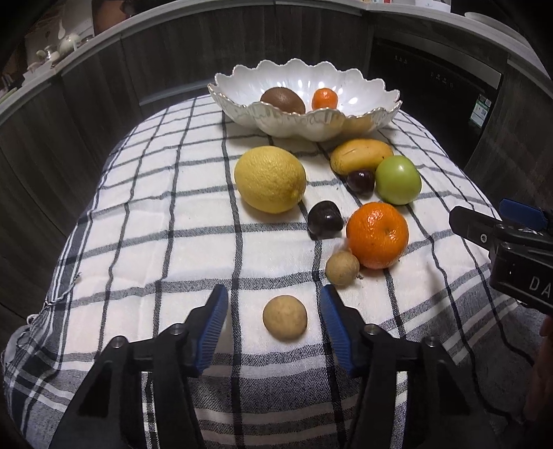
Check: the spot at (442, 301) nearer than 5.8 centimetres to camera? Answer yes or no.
no
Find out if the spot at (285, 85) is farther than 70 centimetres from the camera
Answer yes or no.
no
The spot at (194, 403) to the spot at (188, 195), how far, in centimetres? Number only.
18.2
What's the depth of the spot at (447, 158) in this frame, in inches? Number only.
9.9
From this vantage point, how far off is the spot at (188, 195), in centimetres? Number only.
19.9
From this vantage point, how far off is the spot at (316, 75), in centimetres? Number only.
33.1
